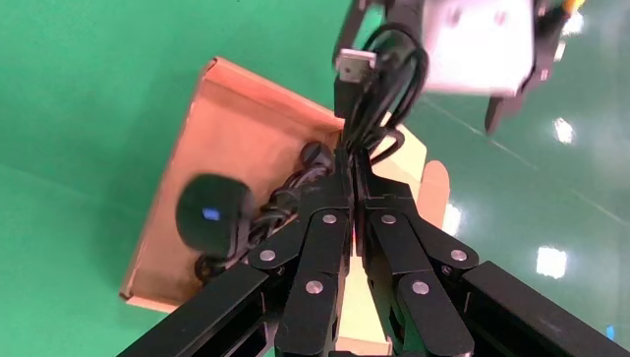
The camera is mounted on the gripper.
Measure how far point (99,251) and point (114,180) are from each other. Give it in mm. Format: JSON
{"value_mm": 65}
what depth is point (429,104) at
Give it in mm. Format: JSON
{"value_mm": 635}
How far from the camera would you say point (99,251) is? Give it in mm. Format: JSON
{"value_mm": 390}
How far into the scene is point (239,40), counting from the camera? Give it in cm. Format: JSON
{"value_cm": 47.8}
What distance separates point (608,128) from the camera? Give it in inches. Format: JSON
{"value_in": 37.0}
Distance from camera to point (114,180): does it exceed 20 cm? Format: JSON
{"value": true}
